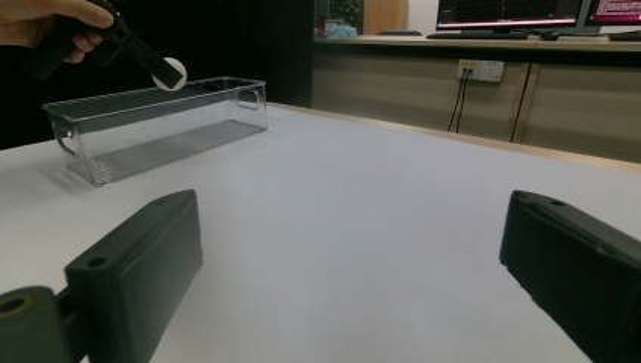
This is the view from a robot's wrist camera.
Query: What distance is the ball at (x=179, y=67) from the camera at?
Result: 39.9 centimetres.
Query: Measure longest side of the bin at (x=153, y=124).
Result: 25.4 centimetres.
Query: If you stretched a string from the ball at (x=179, y=67) straight to the bin at (x=153, y=124), how long would it be?
Result: 8.4 centimetres.
Query: How far away does the bin at (x=153, y=124) sit from the point where this was shot?
Result: 36.7 centimetres.
